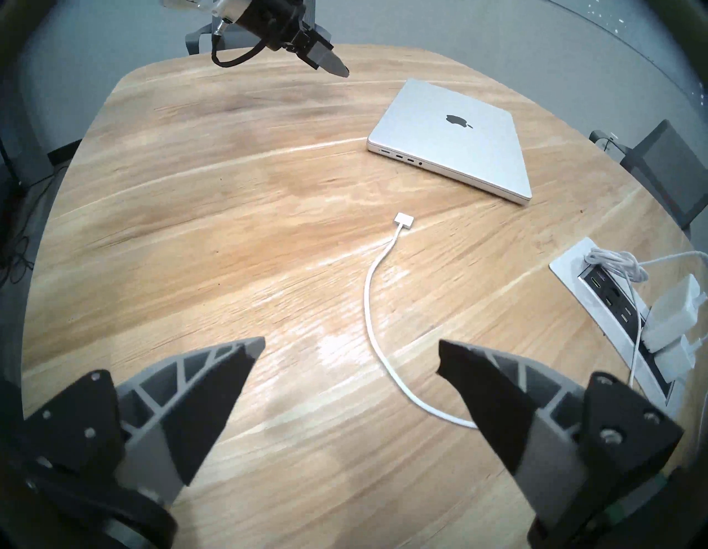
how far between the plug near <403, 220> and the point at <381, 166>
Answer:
0.099 meters.
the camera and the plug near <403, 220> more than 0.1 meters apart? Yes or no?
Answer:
Yes.
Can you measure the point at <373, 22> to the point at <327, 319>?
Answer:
2.593 meters.
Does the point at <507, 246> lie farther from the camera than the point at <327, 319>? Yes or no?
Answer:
Yes.
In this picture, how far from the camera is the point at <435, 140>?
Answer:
0.356 meters.
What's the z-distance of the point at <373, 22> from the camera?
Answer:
1.849 meters.
